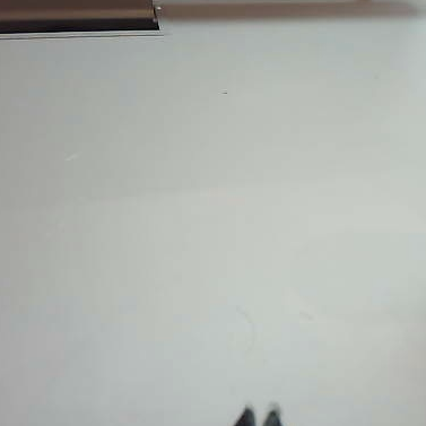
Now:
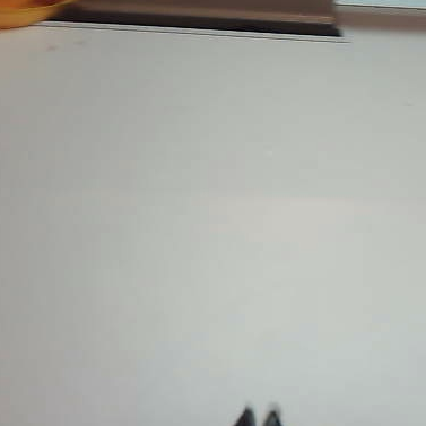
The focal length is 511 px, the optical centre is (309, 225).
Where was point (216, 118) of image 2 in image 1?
[14, 127]
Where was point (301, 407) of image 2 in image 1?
[101, 414]
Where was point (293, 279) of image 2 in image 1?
[98, 285]
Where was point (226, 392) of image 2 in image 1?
[17, 417]
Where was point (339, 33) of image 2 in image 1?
[157, 26]
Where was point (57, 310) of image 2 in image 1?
out of view
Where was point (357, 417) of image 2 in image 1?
[162, 411]
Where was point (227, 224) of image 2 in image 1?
[24, 239]
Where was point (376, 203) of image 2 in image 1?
[191, 194]
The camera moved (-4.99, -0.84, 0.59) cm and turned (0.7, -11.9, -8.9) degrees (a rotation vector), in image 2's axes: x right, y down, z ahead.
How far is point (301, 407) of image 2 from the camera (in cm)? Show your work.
Match in image 1: (101, 414)
Lens distortion: small
Without the rotation = (101, 414) rotated by (-0.7, 11.9, 8.9) degrees = (191, 384)
Shift in x = 191 - 301 = -110 px
Pixels from centre = 191 - 309 = -118 px
Depth = (focal length * move right - pixels from centre * move ahead) / shift = (511 * (-4.99) - (-118) * 0.59) / (-110) = (-2549.89 - (-69.62)) / (-110) = -2480.27 / (-110) = 22.5 cm
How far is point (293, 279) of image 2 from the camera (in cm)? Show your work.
Match in image 1: (98, 285)
Lens distortion: small
Without the rotation = (98, 285) rotated by (-0.7, 11.9, 8.9) degrees = (207, 264)
Shift in x = 207 - 293 = -86 px
Pixels from centre = 207 - 309 = -102 px
Depth = (focal length * move right - pixels from centre * move ahead) / shift = (511 * (-4.99) - (-102) * 0.59) / (-86) = (-2549.89 - (-60.18)) / (-86) = -2489.71 / (-86) = 29.0 cm
